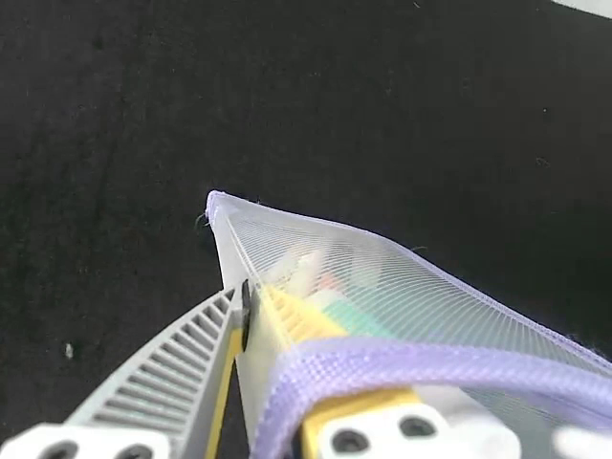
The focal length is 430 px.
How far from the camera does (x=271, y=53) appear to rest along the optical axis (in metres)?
0.333

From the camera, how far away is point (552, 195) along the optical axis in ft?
1.117

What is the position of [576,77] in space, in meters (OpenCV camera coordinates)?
(0.242, -0.126, 0.374)

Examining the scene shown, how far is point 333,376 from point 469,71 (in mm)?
339

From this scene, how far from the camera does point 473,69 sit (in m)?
0.359

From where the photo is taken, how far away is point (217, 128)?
12.22 inches

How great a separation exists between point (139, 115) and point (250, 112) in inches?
3.03

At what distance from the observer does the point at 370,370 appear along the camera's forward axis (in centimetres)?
9.2

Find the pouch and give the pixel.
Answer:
(402, 288)

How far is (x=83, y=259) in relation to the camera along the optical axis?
27.3 centimetres

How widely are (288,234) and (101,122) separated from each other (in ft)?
0.502

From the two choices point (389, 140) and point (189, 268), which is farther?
point (389, 140)

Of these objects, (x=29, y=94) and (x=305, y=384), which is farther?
(x=29, y=94)

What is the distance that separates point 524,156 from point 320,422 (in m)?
0.330

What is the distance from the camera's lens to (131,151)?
0.296 metres

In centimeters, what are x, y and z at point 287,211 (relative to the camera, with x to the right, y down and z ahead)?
(-0.5, -0.9, 30.3)

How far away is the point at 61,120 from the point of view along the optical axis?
0.964ft
